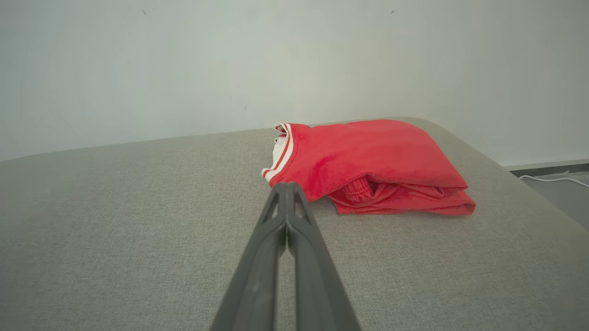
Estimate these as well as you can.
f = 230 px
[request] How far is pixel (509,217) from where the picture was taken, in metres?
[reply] 0.227 metres
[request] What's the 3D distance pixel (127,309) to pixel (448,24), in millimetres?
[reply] 760 millimetres
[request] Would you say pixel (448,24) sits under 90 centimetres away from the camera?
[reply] yes
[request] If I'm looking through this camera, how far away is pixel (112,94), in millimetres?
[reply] 551 millimetres
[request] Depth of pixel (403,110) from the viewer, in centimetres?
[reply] 63.6 centimetres
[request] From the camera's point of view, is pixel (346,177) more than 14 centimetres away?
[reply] yes
